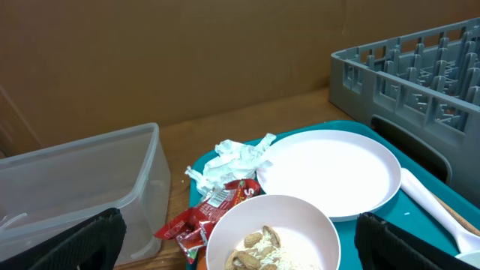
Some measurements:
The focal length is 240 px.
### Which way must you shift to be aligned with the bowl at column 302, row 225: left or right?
Right.

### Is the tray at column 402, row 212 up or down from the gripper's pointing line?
Down.

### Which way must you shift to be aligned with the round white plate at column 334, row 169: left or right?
Right.

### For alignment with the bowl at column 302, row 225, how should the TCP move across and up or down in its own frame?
6.5 cm right, 12.5 cm down.

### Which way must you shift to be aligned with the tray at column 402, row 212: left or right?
Right.

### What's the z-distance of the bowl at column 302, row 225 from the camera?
25.5 cm.

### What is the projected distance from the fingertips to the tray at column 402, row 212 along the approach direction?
13.4 cm.

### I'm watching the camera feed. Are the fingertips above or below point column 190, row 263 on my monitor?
Above.

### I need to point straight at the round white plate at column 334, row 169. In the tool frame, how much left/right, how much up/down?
13.4 cm right, 12.5 cm down.

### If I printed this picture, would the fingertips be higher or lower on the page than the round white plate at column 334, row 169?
Lower.

